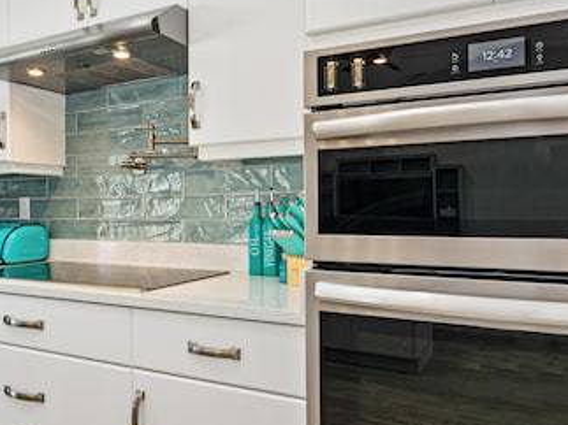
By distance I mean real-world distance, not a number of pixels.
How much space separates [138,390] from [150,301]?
0.86 ft

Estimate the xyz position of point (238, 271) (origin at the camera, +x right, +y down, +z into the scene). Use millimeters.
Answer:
(-177, 220, 2024)

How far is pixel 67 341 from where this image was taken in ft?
5.23

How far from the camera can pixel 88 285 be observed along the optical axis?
164cm

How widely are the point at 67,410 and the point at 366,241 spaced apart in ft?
3.52

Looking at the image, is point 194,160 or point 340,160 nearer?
point 340,160

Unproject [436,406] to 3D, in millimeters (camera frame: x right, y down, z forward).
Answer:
(298, 387, 1130)

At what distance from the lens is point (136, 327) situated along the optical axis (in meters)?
1.48

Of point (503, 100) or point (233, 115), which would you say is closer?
point (503, 100)

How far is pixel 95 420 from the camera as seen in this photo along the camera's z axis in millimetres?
1552

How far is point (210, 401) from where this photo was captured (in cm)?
138

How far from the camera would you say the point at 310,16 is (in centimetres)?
123

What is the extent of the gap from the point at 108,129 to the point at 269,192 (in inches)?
32.5

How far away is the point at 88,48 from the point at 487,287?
1374mm

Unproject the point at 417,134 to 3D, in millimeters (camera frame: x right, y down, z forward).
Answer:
(264, -158, 1136)

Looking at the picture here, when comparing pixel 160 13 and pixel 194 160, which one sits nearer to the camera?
pixel 160 13

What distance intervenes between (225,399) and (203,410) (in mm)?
78

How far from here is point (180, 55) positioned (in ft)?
6.11

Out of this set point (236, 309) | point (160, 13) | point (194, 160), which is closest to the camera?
point (236, 309)

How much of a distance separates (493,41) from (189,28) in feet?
3.28

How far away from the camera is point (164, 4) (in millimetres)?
1777

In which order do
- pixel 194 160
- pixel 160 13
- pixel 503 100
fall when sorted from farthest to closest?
pixel 194 160, pixel 160 13, pixel 503 100

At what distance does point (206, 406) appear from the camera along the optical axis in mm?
1388
